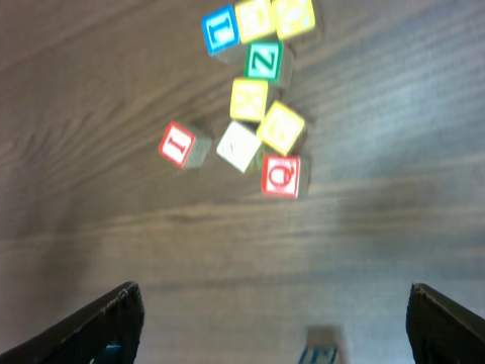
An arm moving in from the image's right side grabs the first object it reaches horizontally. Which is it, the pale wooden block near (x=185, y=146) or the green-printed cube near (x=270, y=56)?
The green-printed cube
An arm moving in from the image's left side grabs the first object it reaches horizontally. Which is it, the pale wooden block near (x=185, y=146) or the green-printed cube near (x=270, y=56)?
The pale wooden block
